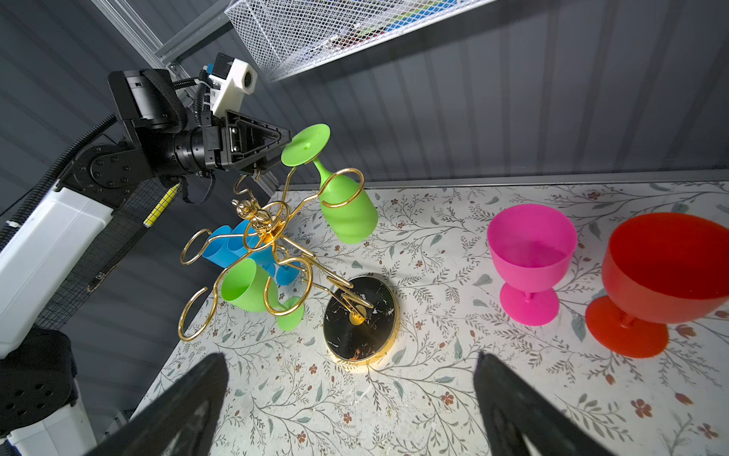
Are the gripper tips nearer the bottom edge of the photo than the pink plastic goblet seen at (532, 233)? yes
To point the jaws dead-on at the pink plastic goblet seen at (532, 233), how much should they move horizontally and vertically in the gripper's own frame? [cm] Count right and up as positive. (23.8, -7.2)
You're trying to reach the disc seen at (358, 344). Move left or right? right
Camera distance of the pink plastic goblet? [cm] 32.8
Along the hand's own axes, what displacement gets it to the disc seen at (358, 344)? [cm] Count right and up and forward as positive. (1.6, -29.9, 25.3)
